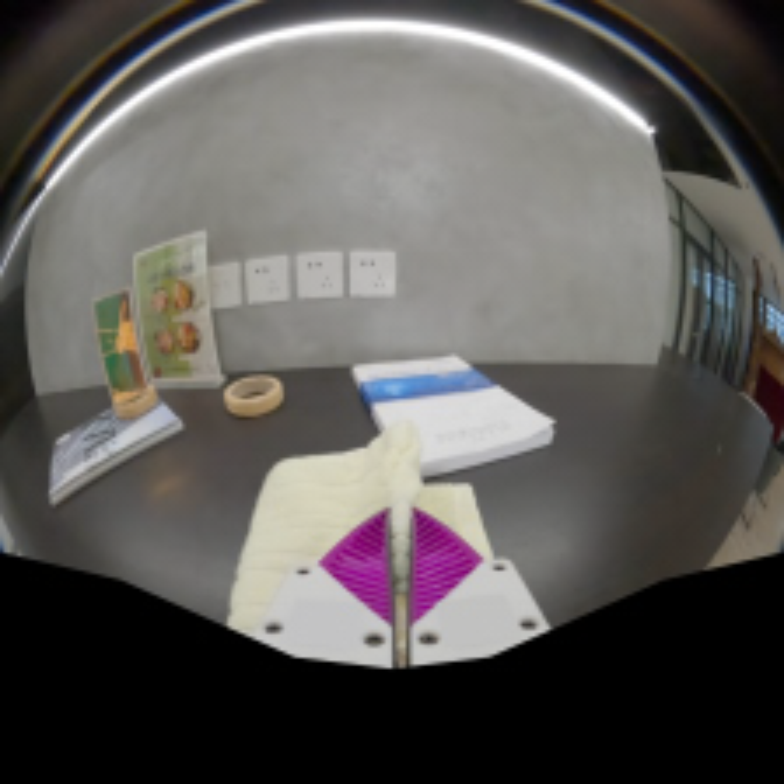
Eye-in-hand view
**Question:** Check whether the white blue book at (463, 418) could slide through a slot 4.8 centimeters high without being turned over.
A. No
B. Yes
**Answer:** B

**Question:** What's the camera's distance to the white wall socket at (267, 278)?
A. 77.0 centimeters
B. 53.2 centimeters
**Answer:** B

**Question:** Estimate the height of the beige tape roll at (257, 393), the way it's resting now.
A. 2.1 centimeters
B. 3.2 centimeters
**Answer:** B

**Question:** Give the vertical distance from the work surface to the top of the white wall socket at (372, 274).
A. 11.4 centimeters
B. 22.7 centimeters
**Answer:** B

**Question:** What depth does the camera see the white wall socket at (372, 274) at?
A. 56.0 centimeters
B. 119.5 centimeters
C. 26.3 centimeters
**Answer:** A

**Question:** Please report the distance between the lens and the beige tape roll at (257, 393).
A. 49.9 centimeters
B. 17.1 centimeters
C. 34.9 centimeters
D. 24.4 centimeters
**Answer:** A

